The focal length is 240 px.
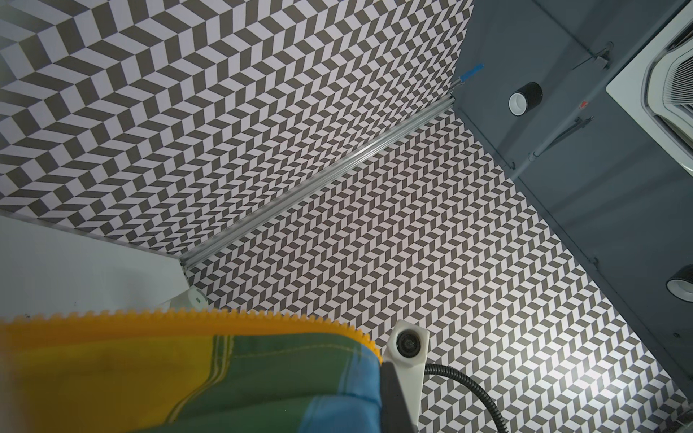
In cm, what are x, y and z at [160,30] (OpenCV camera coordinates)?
(-27.3, -24.8, 31.4)

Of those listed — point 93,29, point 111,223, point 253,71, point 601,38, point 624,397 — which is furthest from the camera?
point 601,38

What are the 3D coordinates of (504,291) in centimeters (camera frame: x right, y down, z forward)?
(35.2, 13.7, 65.1)

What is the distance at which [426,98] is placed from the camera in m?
0.750

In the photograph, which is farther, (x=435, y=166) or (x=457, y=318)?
(x=435, y=166)

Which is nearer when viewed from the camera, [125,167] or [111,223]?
[125,167]

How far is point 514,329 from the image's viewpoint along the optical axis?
629mm

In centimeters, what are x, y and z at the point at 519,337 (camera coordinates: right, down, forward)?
(37.6, 24.1, 62.5)

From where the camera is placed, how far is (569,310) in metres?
0.633

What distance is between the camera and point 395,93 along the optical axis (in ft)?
2.150

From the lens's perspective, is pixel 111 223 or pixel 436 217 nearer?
pixel 111 223

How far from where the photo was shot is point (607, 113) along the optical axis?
1.788m

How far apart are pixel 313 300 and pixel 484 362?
464mm

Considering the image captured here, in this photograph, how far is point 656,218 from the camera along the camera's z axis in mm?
1796

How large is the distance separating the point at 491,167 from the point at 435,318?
44.9 centimetres

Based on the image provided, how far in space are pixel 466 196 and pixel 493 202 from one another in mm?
78

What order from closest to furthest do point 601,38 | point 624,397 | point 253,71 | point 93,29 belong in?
point 93,29 → point 253,71 → point 624,397 → point 601,38

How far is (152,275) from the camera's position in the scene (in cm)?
54.5

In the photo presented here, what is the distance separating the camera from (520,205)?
701 millimetres

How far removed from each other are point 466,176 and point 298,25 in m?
0.549

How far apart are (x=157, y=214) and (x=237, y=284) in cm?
24.5

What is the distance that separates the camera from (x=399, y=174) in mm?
749

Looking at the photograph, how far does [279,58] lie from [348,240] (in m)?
0.425
